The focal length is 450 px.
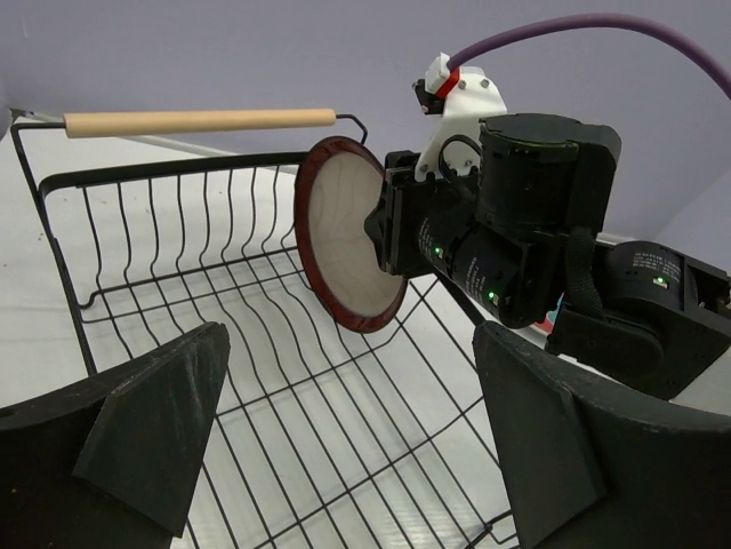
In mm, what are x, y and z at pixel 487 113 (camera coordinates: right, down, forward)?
(76, -107, 286)

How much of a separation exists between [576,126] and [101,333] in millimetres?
445

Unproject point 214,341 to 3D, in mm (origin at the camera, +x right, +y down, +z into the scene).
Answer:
(-48, 19, 137)

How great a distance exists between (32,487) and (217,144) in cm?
68.1

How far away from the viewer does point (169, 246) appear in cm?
52.9

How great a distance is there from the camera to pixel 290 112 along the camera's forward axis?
1.422ft

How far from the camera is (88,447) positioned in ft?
0.250

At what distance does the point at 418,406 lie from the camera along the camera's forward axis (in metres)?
0.504

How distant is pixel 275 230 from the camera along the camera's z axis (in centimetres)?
60.5

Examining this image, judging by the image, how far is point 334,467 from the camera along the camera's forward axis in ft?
1.383

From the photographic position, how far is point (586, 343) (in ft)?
0.774

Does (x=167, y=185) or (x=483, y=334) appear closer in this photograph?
(x=483, y=334)

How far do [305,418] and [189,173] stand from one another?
10.23 inches

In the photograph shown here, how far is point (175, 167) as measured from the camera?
1.317 ft

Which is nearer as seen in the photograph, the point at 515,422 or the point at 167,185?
the point at 515,422

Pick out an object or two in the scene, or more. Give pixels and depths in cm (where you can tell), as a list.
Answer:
- maroon-rimmed plate (343,235): 48.3 cm
- wooden handle (200,119): 38.4 cm
- dish rack (171,168): 39.9 cm
- purple cable (571,23)

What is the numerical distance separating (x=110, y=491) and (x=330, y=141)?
15.43 inches

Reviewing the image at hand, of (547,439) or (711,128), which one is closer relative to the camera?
(547,439)
